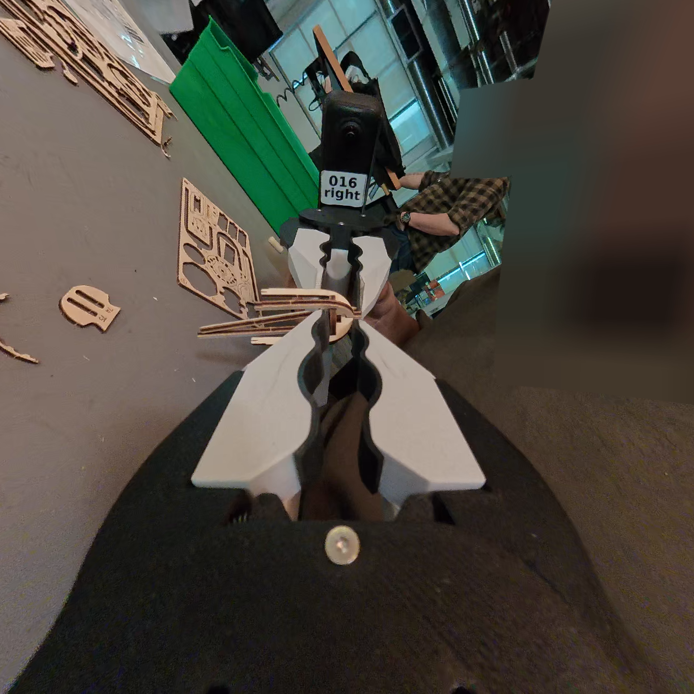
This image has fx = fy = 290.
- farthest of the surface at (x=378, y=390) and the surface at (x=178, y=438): surface at (x=378, y=390)
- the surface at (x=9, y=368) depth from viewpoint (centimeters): 11.4
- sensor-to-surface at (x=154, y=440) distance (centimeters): 14.7
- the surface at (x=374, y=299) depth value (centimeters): 17.1
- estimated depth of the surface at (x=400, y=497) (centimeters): 7.2
